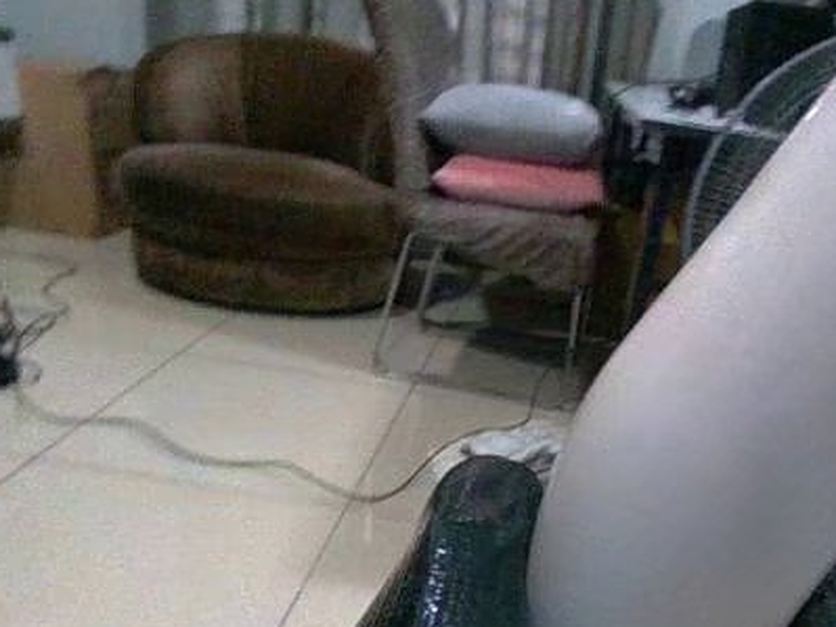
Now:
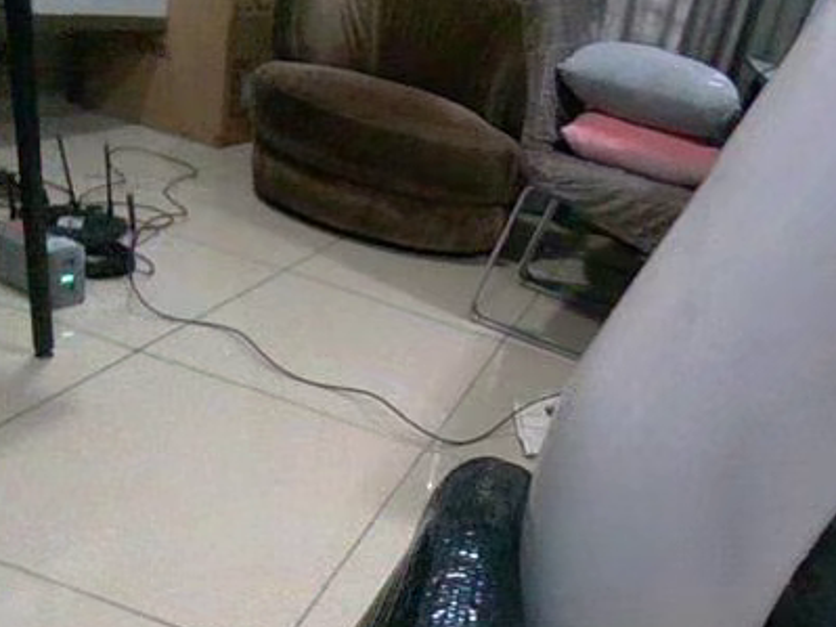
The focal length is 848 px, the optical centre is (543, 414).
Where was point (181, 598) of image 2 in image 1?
out of view
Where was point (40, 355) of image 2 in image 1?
out of view
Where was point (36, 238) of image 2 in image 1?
out of view
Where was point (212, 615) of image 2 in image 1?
out of view
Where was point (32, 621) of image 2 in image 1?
out of view
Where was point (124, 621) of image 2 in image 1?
out of view
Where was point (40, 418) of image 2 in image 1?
out of view
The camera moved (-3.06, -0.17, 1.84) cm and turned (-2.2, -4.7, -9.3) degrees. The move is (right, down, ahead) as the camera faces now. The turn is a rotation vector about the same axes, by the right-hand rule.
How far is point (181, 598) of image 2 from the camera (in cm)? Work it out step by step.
In image 1: out of view, so can't triangulate
Depth by eye ~ 95.5 cm
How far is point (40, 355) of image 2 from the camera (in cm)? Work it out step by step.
In image 1: out of view, so can't triangulate
Depth by eye ~ 129.4 cm
